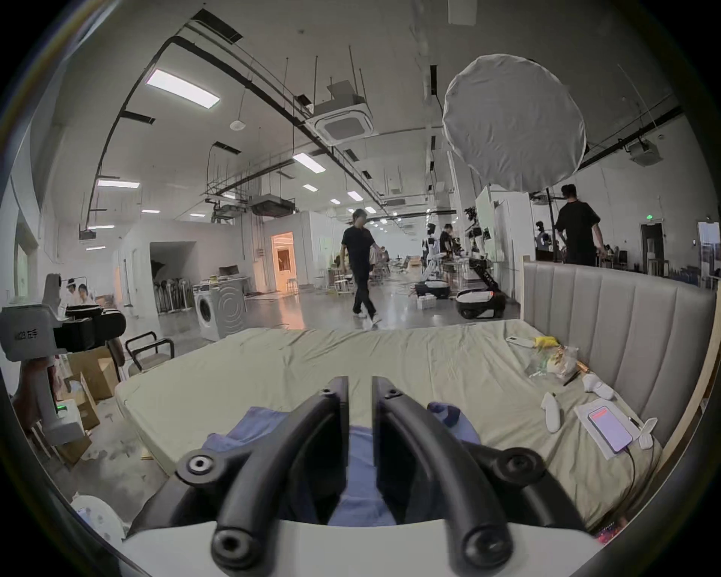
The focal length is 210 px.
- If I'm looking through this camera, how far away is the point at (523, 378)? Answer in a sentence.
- The camera sees the point at (523, 378) at a depth of 0.53 m.
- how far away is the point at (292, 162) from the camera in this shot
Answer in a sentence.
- The image puts the point at (292, 162) at a depth of 4.74 m.
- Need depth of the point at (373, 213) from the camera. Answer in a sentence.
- Measured from the camera, the point at (373, 213) is 7.92 m away.
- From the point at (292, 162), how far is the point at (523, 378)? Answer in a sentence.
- The 3D distance between the point at (292, 162) and the point at (523, 378) comes to 5.99 m.
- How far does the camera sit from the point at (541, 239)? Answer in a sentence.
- Along the camera's viewing axis, the point at (541, 239) is 3.47 m out.
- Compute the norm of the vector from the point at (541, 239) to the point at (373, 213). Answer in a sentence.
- The 3D distance between the point at (541, 239) and the point at (373, 213) comes to 5.92 m.
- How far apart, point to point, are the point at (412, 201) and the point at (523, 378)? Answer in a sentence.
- Going straight from the point at (412, 201) to the point at (523, 378) covers 8.13 m.
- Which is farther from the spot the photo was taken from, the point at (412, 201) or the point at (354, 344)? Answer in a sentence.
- From the camera's viewpoint, the farther of the point at (412, 201) and the point at (354, 344) is the point at (412, 201).
